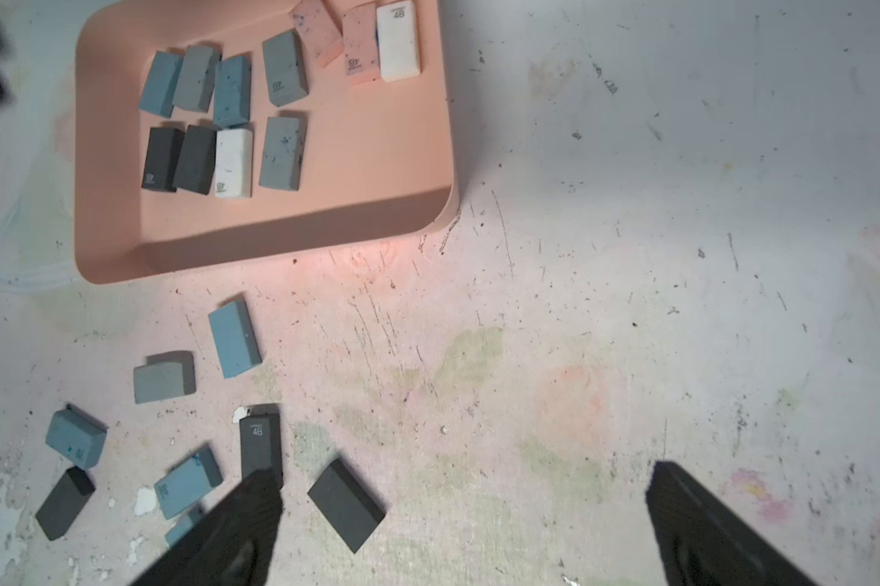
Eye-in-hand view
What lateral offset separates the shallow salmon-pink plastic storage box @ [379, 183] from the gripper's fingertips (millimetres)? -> That's 51 millimetres to the left.
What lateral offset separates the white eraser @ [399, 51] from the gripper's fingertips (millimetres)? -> That's 38 millimetres to the left.
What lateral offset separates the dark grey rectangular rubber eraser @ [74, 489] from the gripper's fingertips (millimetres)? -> That's 286 millimetres to the left.
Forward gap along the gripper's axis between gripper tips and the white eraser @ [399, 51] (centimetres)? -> Roughly 22.8 centimetres.
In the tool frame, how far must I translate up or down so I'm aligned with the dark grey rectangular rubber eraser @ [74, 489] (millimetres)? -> Shift 195 millimetres down.
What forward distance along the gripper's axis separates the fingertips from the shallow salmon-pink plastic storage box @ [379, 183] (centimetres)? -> 19.6 centimetres more.
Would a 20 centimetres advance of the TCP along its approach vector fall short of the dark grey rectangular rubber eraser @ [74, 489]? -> No
